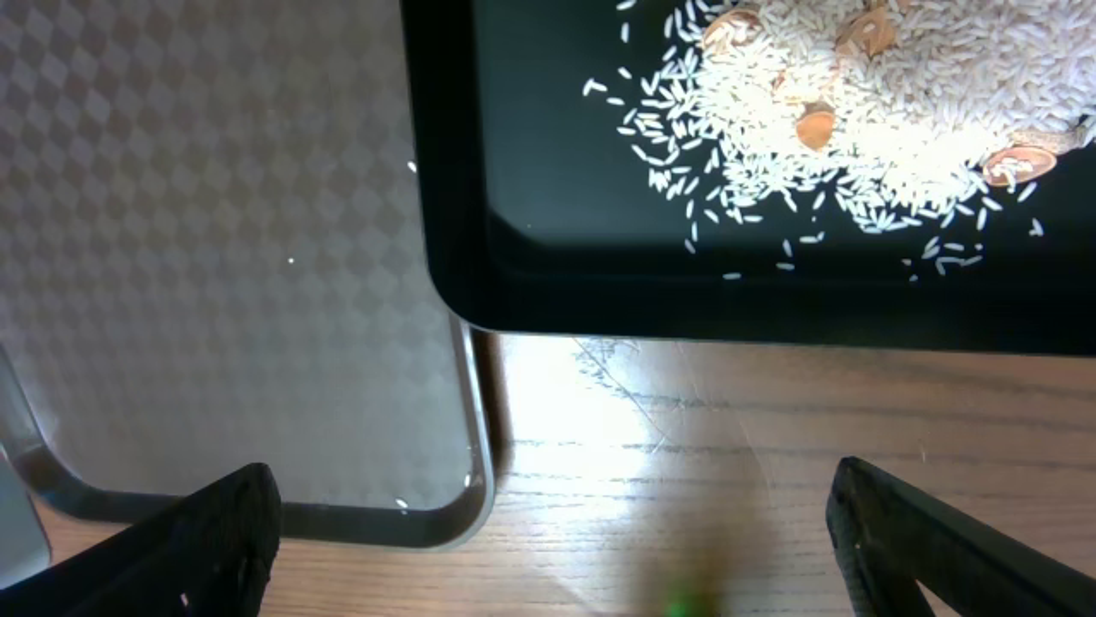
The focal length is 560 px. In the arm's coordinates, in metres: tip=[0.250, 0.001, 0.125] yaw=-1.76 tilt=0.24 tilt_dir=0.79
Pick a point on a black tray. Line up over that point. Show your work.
Black tray: pixel (557, 256)
Spot straight below the gripper: (609, 308)
Offset right in the picture ≈ -0.023 m
Offset up in the picture ≈ 0.015 m
Picture right, in the arm's axes = (cos(yaw), sin(yaw)) = (cos(-1.76), sin(-1.76)) = (-0.188, -0.982)
Picture up, in the arm's axes = (-sin(yaw), cos(yaw)) = (0.982, -0.188)
Move = offset right · picture right + offset up · picture up = -0.023 · (-0.188, -0.982) + 0.015 · (0.982, -0.188) = (0.019, 0.020) m
New position = tip + move = (0.250, 0.001) + (0.019, 0.020) = (0.269, 0.021) m
Length of the move = √(0.019² + 0.020²) = 0.028 m
Lined up before moving (within 0.02 m)? 0.028 ≥ 0.02, so no
